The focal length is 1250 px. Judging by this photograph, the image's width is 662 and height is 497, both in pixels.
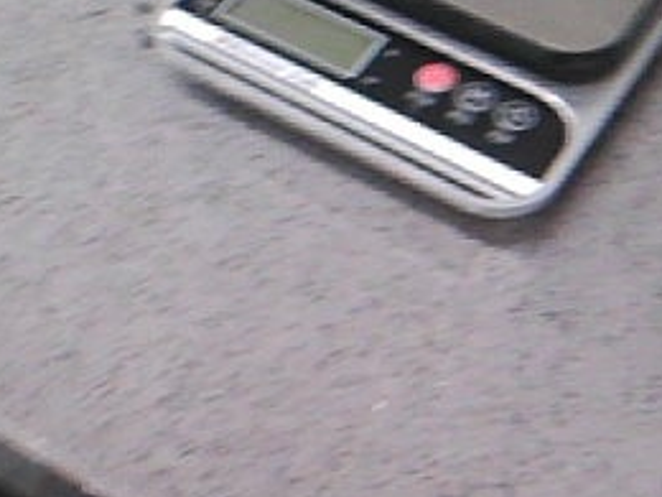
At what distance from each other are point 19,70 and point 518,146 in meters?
0.173

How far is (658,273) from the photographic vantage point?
390 millimetres

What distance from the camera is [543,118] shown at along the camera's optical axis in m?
0.397

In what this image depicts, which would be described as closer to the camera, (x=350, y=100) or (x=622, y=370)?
(x=622, y=370)

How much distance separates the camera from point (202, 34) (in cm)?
41.6

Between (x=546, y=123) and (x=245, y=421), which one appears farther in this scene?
(x=546, y=123)

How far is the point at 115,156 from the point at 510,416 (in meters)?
0.154

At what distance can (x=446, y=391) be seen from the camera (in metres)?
0.361

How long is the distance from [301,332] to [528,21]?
12.5 cm

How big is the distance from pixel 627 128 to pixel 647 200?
0.031 m

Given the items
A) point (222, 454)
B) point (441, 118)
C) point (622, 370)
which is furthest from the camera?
point (441, 118)

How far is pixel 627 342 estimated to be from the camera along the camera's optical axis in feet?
1.228

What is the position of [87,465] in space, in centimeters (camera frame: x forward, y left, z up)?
(34.2, 6.7, -5.9)

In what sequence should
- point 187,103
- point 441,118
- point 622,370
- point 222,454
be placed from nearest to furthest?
point 222,454
point 622,370
point 441,118
point 187,103

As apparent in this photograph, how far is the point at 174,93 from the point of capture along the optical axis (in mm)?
428

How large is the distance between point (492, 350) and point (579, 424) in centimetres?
3.3

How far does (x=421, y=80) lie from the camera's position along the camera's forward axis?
40.5cm

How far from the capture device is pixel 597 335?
375 mm

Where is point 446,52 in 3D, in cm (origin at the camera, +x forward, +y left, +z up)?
(41.2, -3.8, 6.4)

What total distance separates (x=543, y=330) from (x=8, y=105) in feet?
0.631

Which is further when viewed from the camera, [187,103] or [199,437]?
[187,103]

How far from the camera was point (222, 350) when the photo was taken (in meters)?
0.367

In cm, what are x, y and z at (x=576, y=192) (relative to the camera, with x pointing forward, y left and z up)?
(40.8, -7.9, 1.8)
